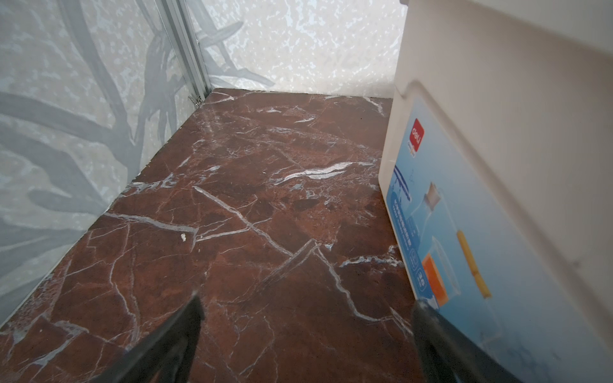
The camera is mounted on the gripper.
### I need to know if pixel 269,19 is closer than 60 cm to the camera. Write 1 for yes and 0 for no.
1

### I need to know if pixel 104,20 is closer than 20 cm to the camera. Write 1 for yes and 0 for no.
0

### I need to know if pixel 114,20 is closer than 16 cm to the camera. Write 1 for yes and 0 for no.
0

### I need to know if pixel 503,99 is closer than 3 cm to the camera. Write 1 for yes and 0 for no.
0

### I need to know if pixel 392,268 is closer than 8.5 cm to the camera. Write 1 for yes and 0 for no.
0

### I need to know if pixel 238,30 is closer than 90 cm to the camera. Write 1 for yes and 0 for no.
1

